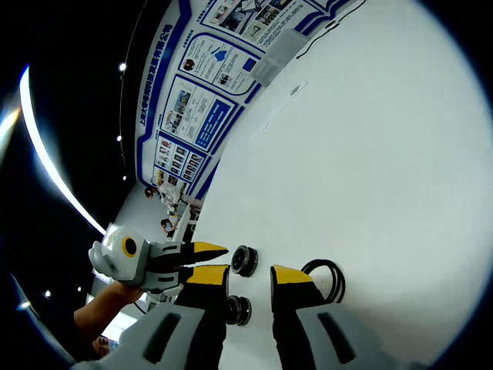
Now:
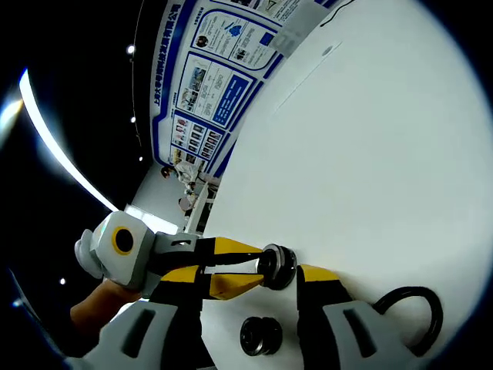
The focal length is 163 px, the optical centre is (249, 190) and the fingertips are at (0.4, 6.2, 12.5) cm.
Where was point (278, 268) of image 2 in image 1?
[245, 261]
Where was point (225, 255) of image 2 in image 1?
[201, 253]
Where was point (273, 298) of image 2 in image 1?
[242, 283]
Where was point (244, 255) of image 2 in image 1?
[214, 252]
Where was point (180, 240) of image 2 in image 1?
[169, 246]
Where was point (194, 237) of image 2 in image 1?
[179, 243]
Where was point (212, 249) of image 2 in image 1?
[193, 250]
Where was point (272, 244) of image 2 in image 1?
[242, 246]
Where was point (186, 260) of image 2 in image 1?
[175, 260]
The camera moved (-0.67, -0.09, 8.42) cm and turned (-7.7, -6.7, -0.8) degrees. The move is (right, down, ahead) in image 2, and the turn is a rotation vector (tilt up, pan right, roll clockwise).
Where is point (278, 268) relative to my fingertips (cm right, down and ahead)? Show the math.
In image 1: (245, 261)
Lens distortion: small
Corrected for the turn = (245, 261) rotated by (7.7, 6.7, 0.8) degrees = (263, 236)
Disparity in y = 236 - 268 = -32 px
Pixels from centre = 236 - 190 = 46 px
Depth = (focal length * move down - pixels from centre * move ahead) / disparity = (163 * (-0.09) - 46 * 8.42) / (-32) = (-14.67 - 387.32) / (-32) = -401.99 / (-32) = 12.6 cm
Right of the camera ≈ 2.5 cm
Down from the camera ≈ 6.6 cm
From the fingertips = (right, down, depth) - fingertips = (2.5, 6.6, 12.6) - (0.4, 6.2, 12.5) = (2.1, 0.4, 0.1) cm
Between the fingers? maybe
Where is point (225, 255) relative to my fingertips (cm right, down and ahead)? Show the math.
In image 1: (201, 253)
Lens distortion: too large to triangulate
Depth by eye ≈ 14.5 cm
Right of the camera ≈ -2.3 cm
Down from the camera ≈ 6.1 cm
From the fingertips = (right, down, depth) - fingertips = (-2.3, 6.1, 14.5) - (0.4, 6.2, 12.5) = (-2.7, -0.1, 2.0) cm
Between the fingers? no
